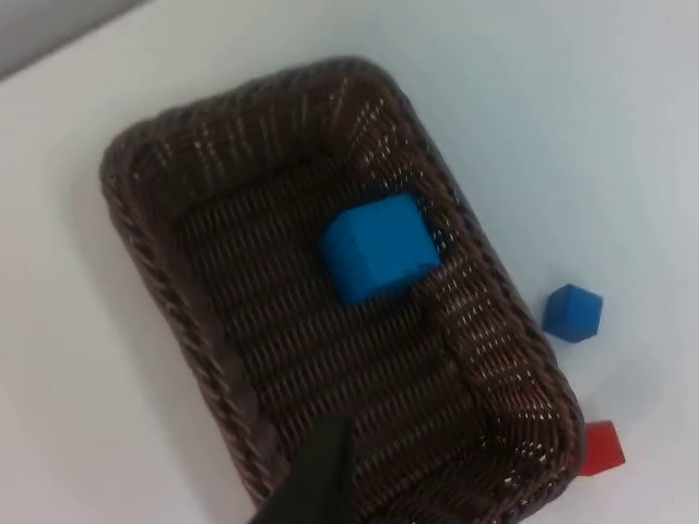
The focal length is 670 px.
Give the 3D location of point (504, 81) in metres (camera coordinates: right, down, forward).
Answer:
(0.120, -0.154, 0.538)

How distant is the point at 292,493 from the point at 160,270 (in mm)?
264

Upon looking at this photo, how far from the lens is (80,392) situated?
1.310ft

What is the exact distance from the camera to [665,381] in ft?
1.628

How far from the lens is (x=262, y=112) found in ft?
1.336

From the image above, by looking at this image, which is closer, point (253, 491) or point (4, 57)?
point (253, 491)

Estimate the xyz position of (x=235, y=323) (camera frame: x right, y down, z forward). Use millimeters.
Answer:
(-74, 31, 418)

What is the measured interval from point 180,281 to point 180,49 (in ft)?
0.637

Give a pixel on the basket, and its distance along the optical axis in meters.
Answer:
[143,241], 0.363 meters

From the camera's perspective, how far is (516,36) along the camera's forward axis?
0.553m

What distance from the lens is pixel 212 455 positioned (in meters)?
0.407

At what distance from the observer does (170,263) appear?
0.376m

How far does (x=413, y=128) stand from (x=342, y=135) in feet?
0.185

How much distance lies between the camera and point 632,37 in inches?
23.02

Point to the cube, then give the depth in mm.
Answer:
(377,249), 395 mm

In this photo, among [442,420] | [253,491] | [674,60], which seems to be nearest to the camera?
[253,491]

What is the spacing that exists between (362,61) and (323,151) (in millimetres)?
68

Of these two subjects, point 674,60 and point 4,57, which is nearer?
point 4,57

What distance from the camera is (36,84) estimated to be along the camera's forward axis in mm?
444
